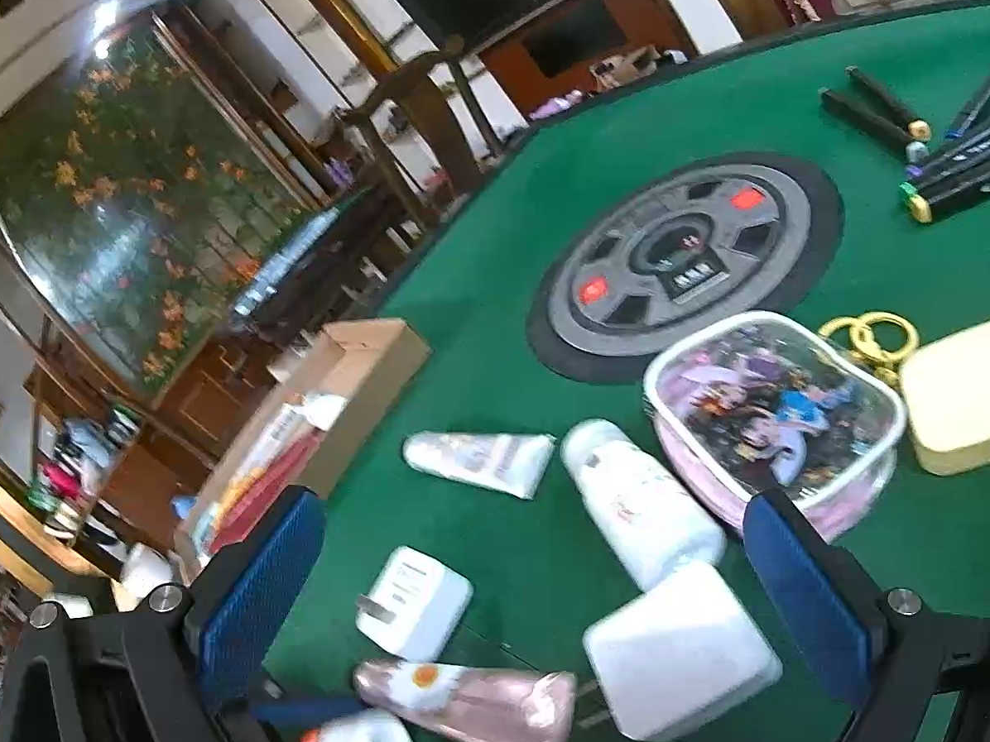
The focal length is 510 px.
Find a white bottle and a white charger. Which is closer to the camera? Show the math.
White bottle: pixel (638, 505), depth ≈ 16.9 cm
White charger: pixel (413, 610), depth ≈ 19.8 cm
Depths: 16.9 < 19.8
Answer: white bottle
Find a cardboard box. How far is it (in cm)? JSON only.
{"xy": [372, 371], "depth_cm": 39.1}
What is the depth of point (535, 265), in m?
0.43
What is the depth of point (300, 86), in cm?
309.7
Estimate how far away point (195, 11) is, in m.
2.49
